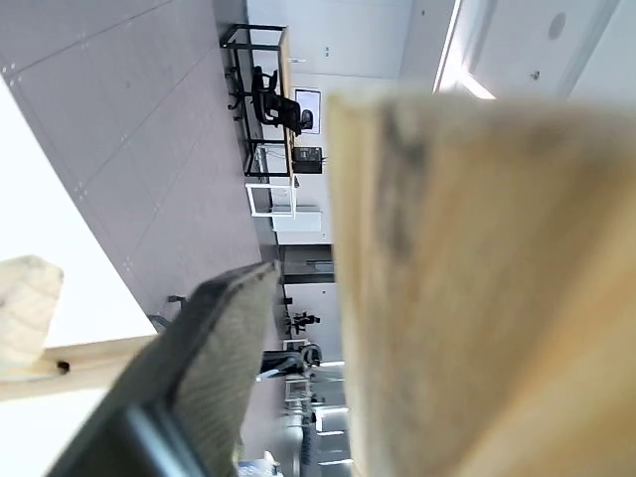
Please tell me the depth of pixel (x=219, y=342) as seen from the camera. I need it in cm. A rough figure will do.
6 cm from the camera.
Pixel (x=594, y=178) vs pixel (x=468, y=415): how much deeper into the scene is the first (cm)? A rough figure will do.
5 cm, approximately.
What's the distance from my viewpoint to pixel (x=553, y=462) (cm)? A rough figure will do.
Maybe 6 cm.
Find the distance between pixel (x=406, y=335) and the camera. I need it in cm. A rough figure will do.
Somewhere near 6 cm.
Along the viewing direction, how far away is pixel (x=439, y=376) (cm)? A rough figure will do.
It's 6 cm away.
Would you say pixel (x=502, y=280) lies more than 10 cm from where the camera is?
Nope.
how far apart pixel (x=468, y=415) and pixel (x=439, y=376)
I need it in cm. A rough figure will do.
Estimated: 1 cm.
